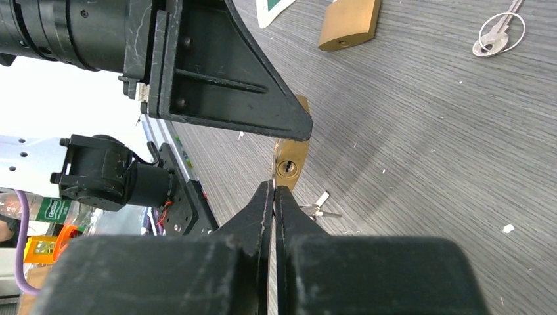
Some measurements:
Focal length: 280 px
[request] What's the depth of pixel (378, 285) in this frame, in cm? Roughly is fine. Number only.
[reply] 3
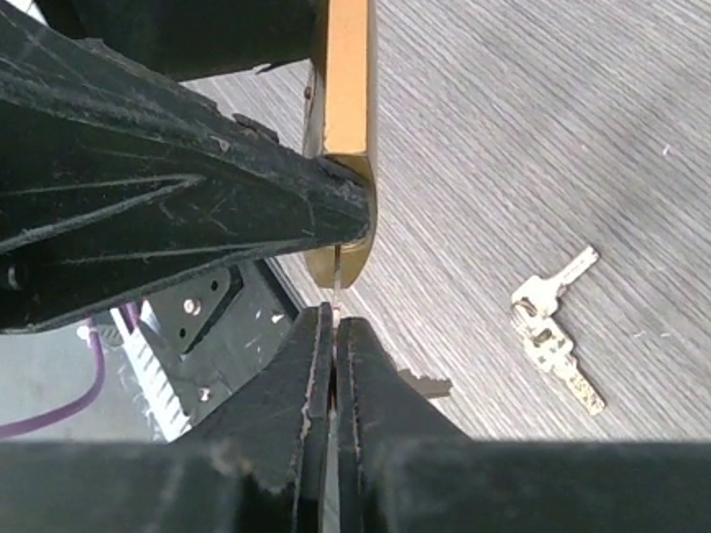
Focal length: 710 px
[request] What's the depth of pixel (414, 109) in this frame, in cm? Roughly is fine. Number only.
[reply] 35
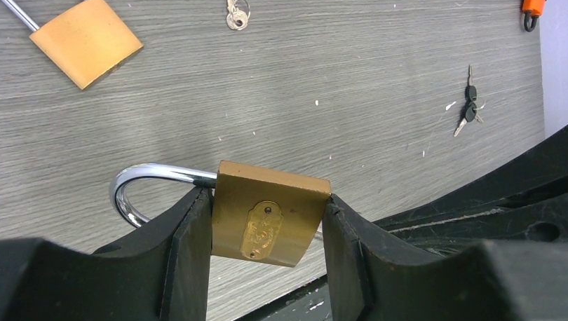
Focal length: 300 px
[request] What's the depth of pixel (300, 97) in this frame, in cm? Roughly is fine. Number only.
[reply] 32
